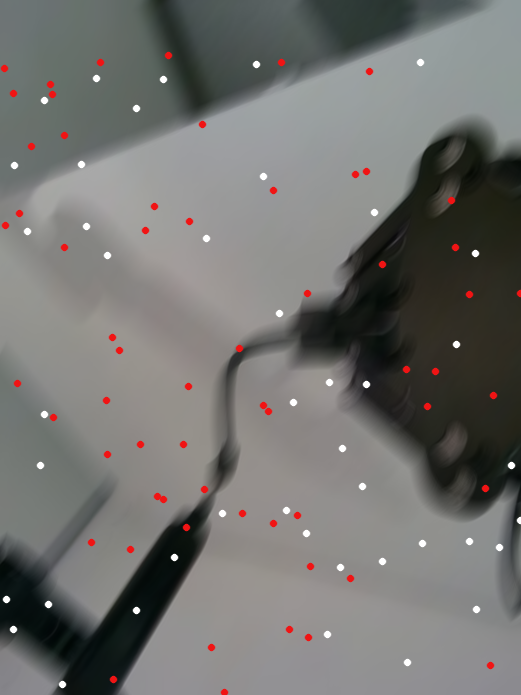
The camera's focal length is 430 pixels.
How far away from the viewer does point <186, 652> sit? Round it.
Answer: 0.57 m
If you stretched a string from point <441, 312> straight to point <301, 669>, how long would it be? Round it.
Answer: 0.55 m
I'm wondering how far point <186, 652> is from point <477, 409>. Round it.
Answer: 0.63 m
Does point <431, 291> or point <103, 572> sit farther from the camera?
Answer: point <103, 572>
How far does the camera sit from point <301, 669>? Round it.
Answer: 0.50 m
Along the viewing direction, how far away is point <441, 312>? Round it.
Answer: 0.11 m
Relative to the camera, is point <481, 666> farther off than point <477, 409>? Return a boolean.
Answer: true
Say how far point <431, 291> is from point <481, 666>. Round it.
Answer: 0.51 m
